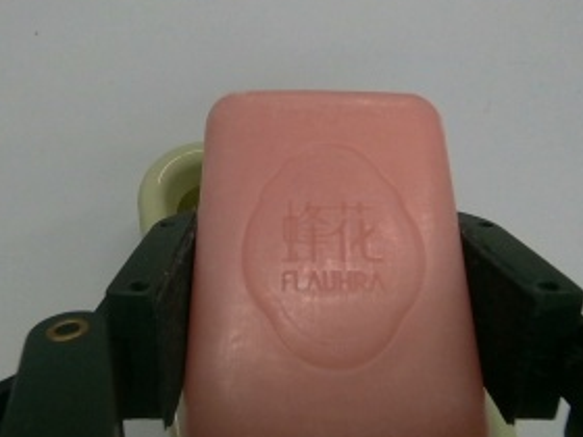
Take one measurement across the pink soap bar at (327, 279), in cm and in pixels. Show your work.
Real size ≈ 4.8 cm
Opposite edges: (194, 279), (463, 279)
Size in pixels = 463 − 194 = 269 px
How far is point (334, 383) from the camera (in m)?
0.07
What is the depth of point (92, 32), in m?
0.21
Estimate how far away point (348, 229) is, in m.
0.08
